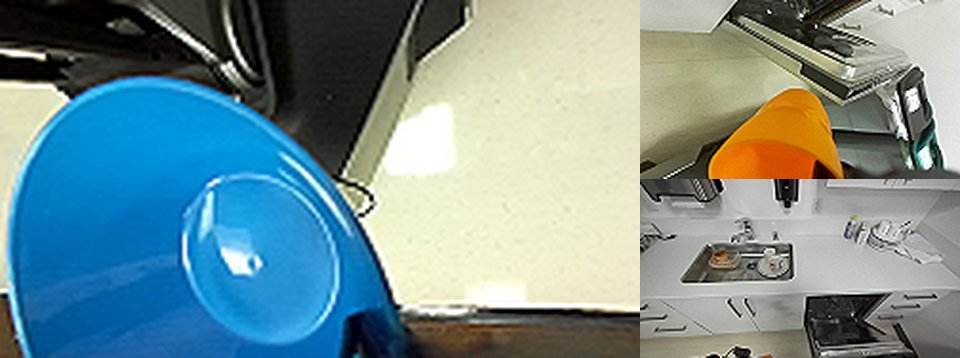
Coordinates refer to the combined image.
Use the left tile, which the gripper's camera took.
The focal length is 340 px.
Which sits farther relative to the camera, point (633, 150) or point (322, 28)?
point (633, 150)

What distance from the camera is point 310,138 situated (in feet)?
1.372

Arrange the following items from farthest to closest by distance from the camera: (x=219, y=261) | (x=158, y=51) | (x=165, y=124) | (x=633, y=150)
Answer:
(x=633, y=150)
(x=158, y=51)
(x=219, y=261)
(x=165, y=124)

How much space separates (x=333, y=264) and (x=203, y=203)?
0.080 meters

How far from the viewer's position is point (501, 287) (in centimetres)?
72.8

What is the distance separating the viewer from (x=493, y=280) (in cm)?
72.9

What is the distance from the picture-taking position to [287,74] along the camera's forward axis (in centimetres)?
41.6

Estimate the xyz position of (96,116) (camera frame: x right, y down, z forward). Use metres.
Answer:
(-0.095, -0.027, 0.148)

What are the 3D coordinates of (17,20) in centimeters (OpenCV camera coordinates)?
(-18.9, -9.9, 21.4)

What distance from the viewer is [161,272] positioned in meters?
0.192

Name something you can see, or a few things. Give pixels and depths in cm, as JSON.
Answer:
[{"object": "blue bowl", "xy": [192, 238], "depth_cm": 19.5}]

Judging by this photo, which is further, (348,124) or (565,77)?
(565,77)

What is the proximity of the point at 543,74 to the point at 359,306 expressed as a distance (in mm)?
664

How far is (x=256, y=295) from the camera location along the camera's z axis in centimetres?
18.6

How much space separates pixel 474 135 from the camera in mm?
677

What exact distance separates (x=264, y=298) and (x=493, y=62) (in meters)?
0.637

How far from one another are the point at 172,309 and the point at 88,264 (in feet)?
0.161

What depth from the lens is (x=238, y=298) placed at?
0.623ft
